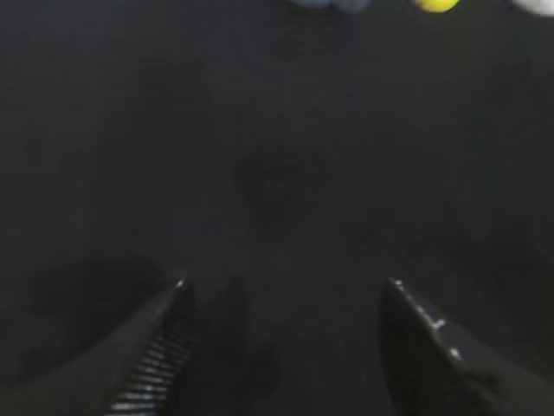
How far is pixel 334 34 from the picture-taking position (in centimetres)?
42.8

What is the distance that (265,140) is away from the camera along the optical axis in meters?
0.351

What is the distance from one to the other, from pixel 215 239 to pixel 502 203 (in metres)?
0.227

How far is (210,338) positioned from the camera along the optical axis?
26.7cm

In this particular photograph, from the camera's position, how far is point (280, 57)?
1.322 feet

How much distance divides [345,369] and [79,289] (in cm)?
17.6

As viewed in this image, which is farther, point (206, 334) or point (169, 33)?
point (169, 33)

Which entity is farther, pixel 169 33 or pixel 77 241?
pixel 169 33

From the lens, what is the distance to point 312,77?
15.49 inches

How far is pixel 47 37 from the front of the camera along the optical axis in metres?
0.387

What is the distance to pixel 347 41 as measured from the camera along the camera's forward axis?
425mm

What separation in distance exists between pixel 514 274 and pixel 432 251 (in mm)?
59

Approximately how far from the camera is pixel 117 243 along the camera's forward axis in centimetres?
29.3

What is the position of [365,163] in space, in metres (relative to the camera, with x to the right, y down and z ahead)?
(0.072, -0.025, 0.348)

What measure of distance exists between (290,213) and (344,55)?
7.29 inches

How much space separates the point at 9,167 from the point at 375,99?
0.991 ft

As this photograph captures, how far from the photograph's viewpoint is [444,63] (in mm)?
420

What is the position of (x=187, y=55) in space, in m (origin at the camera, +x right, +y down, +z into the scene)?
(-0.082, -0.127, 0.393)

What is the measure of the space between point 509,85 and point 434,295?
239mm

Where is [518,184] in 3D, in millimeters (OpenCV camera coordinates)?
(197, -8, 351)

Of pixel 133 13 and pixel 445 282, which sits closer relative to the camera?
pixel 445 282
